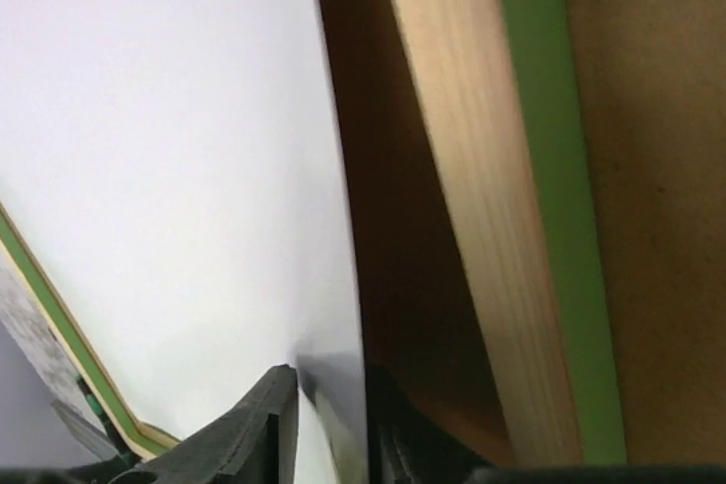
- Relative to the hand, does the green strip near <533, 8> fall on the left or right?
- Should be right.
